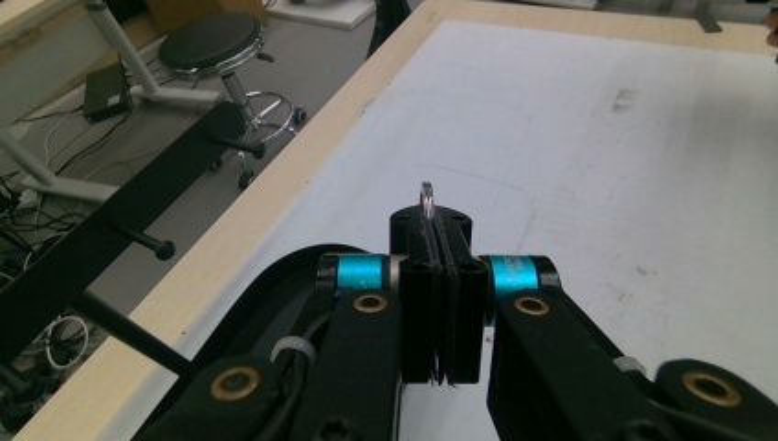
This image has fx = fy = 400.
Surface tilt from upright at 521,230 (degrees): 90 deg
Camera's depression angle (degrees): 51 deg
